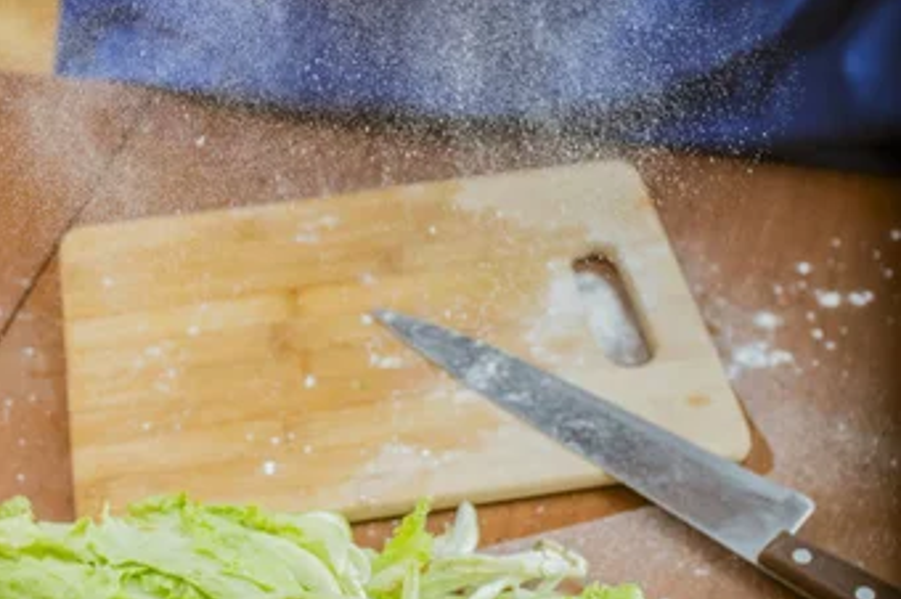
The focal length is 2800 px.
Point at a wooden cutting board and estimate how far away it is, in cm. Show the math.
Pixel: (332, 380)
Opposite edges: (72, 375), (692, 311)
Size in pixels = √((692 - 72)² + (375 - 311)²) = 623 px
Actual size ≈ 29.0 cm
Depth = focal length × actual size / size in pixels = 2800 × 29.0 / 623 = 130.3 cm
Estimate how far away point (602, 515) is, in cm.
123.9
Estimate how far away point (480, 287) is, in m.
1.32
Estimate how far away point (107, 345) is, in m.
1.30
